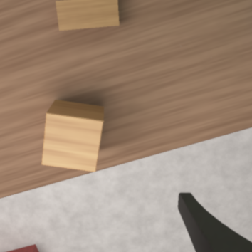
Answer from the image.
**Distance between end-effector fingertips and the block at [73, 135]? Use a full sentence.**
The distance from the fingertips to the block at [73, 135] is 11.1 cm.

